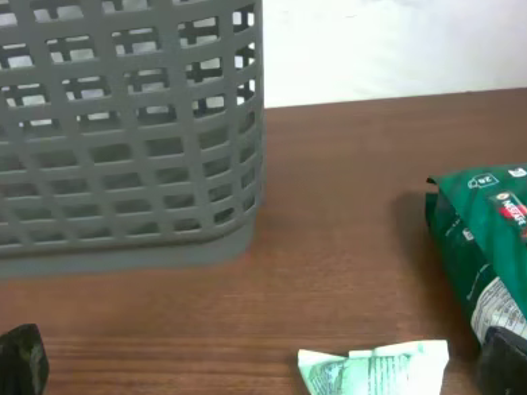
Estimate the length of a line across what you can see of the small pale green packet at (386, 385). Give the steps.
True size ≈ 7.1 cm
Opposite edges: (306, 385), (441, 385)
Size in the image = 441 − 306 = 135 px
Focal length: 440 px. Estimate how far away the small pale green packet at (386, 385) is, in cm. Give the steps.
Distance from the camera = focal length × true size ÷ size in the image = 440 × 7.1 ÷ 135 = 23.1 cm
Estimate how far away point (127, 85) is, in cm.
25.5
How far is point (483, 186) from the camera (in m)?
0.305
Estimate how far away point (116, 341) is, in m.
0.309
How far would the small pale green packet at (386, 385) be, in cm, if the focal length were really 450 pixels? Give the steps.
Distance from the camera = focal length × true size ÷ size in the image = 450 × 7.1 ÷ 135 = 23.7 cm
